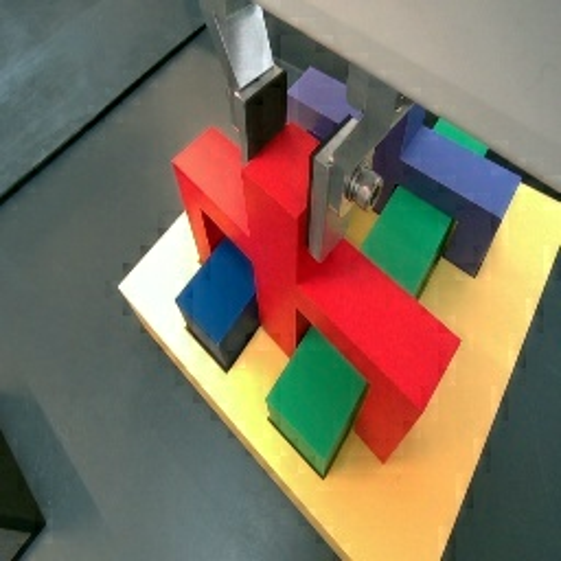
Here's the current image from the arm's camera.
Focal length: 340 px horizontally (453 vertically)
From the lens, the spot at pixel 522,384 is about 24.3 cm away.
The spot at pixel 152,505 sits 23.3 cm from the camera.
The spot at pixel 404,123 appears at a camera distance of 19.6 cm.
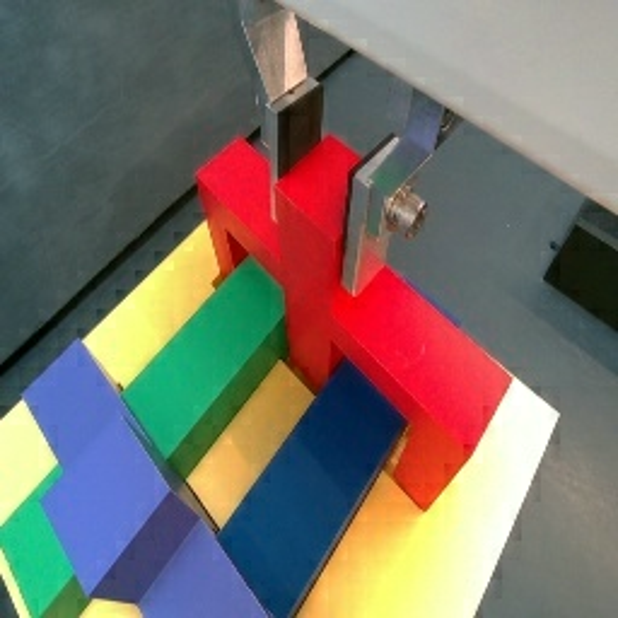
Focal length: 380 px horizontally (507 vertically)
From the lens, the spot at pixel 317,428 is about 17.4 cm away.
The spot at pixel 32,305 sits 28.8 cm from the camera.
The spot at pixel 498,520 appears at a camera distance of 17.8 cm.
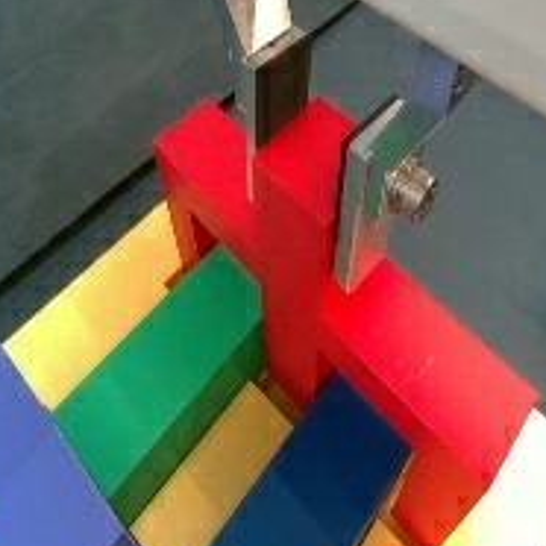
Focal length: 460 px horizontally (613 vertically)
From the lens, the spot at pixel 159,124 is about 36.2 cm away.
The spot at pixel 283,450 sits 16.8 cm from the camera.
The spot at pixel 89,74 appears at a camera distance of 33.3 cm.
